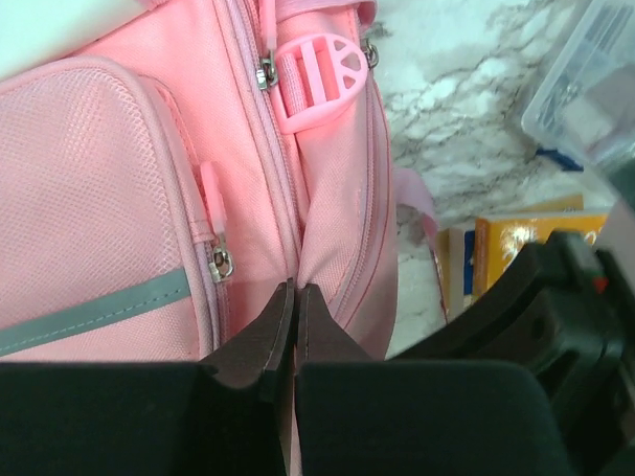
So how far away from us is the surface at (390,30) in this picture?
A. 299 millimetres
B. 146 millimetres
A
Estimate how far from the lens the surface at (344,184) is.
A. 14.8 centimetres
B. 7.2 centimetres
A
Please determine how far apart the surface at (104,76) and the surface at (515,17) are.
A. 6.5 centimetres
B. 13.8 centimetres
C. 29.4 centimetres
C
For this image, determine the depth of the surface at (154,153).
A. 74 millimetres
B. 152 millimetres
B
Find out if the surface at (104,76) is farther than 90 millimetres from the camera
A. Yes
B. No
A
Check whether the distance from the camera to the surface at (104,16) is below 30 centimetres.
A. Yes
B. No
A
